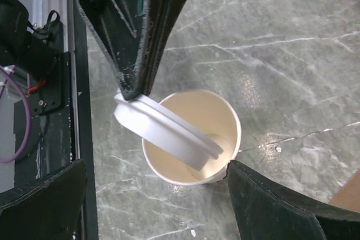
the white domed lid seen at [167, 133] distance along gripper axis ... 1cm
